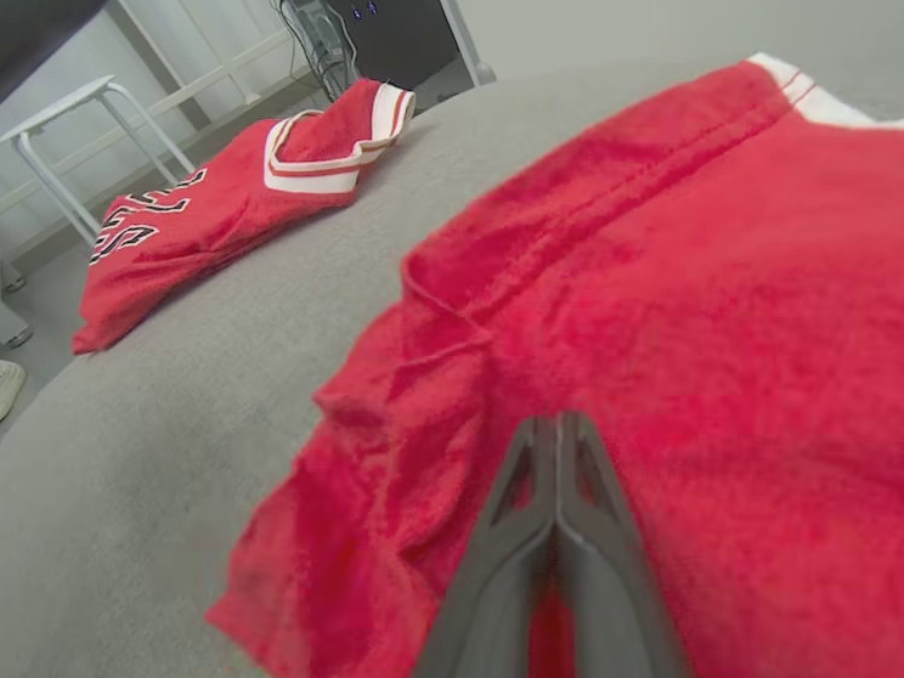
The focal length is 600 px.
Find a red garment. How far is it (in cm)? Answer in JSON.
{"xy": [281, 176], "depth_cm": 34.8}
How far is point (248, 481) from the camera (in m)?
0.196
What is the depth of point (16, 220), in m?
1.945
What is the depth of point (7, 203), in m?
1.922
